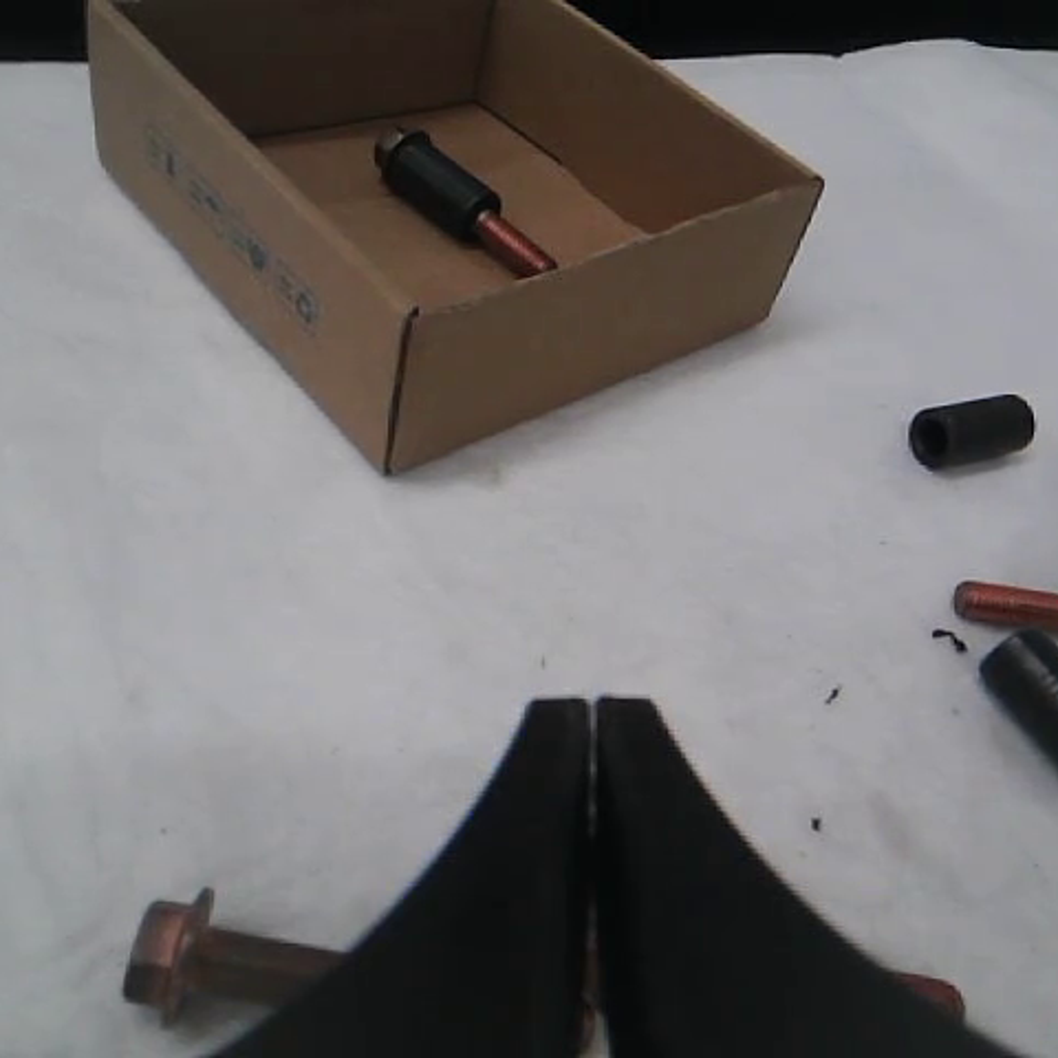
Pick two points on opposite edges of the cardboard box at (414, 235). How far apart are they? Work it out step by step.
Actual size ≈ 18.0 cm
Endpoints: (166, 235), (801, 235)
Apparent size = 801 − 166 = 635 px
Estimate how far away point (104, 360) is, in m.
0.267
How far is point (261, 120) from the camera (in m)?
0.345
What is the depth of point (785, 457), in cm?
30.3
